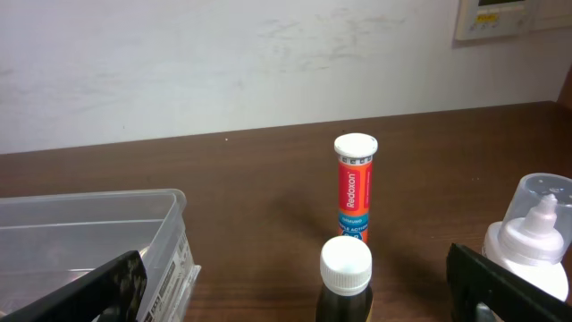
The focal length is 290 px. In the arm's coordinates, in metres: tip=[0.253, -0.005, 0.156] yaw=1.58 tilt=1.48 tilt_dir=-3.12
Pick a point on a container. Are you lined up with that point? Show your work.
Container: pixel (66, 232)
Spot straight below the gripper: below the picture
Error right in the picture ≈ -0.234 m
Error up in the picture ≈ 0.151 m
Picture right, in the arm's axes = (cos(yaw), sin(yaw)) = (cos(1.58), sin(1.58)) = (-0.009, 1.000)
Picture up, in the arm's axes = (-sin(yaw), cos(yaw)) = (-1.000, -0.009)
Move = error right · picture right + error up · picture up = -0.234 · (-0.009, 1.000) + 0.151 · (-1.000, -0.009) = (-0.149, -0.235) m
Goal = tip + move = (0.253, -0.005) + (-0.149, -0.235) = (0.104, -0.240) m
Distance to move = √((-0.149)² + (-0.235)²) = 0.278 m
Lined up (within 0.02 m)? 0.278 ≥ 0.02, so no
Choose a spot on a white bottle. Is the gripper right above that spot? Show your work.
White bottle: pixel (525, 245)
Spot straight below the gripper: below the picture
Error right in the picture ≈ 0.137 m
Error up in the picture ≈ 0.059 m
Picture right, in the arm's axes = (cos(yaw), sin(yaw)) = (cos(1.58), sin(1.58)) = (-0.009, 1.000)
Picture up, in the arm's axes = (-sin(yaw), cos(yaw)) = (-1.000, -0.009)
Move = error right · picture right + error up · picture up = 0.137 · (-0.009, 1.000) + 0.059 · (-1.000, -0.009) = (-0.060, 0.136) m
Goal = tip + move = (0.253, -0.005) + (-0.060, 0.136) = (0.193, 0.131) m
Distance to move = √((-0.060)² + 0.136²) = 0.149 m
Lined up (within 0.02 m)? 0.149 ≥ 0.02, so no
